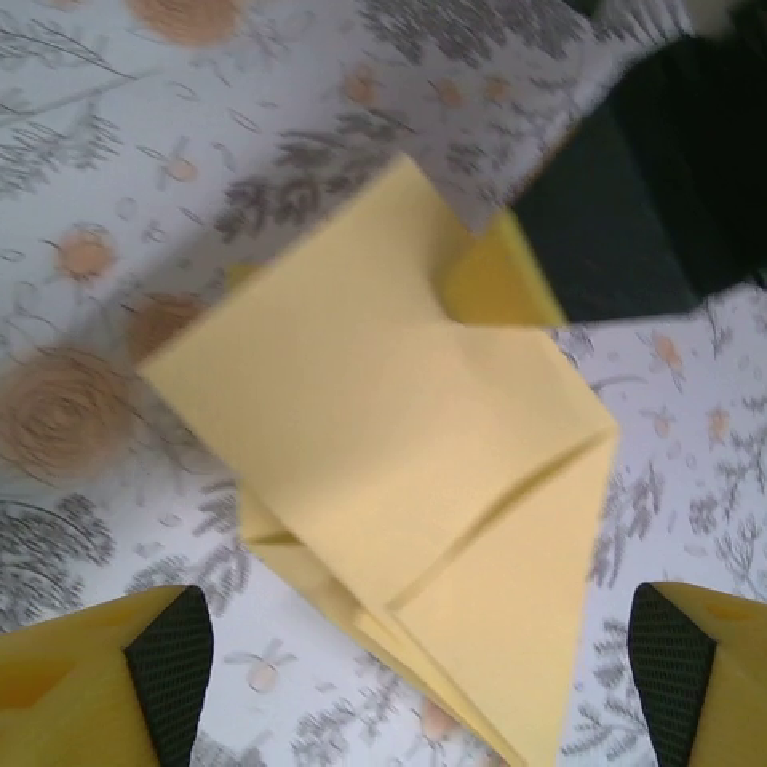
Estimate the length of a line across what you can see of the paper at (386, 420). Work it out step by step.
Physical size: about 15.6 cm
Opposite edges: (264, 268), (574, 652)
Size in pixels = sqrt((574 - 264)^2 + (652 - 268)^2) = 494 px
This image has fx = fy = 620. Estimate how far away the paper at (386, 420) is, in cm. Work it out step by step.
Depth = focal length * physical size / size in pixels = 620 * 15.6 / 494 = 19.6 cm
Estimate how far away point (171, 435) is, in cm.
20.4
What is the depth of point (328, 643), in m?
0.209
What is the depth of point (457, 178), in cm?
28.3
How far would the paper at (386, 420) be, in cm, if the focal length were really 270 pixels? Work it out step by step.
Depth = focal length * physical size / size in pixels = 270 * 15.6 / 494 = 8.5 cm
